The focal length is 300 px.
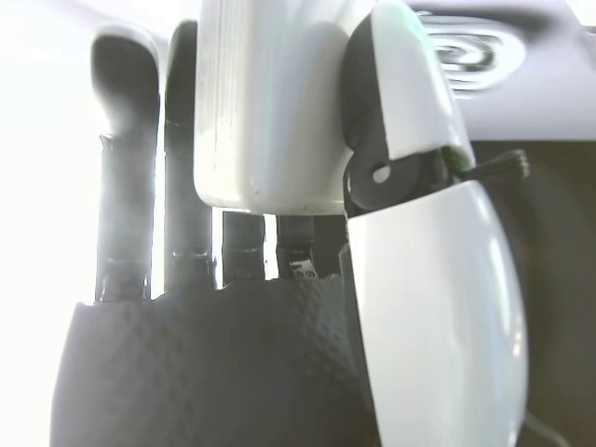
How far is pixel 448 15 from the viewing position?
22.1cm
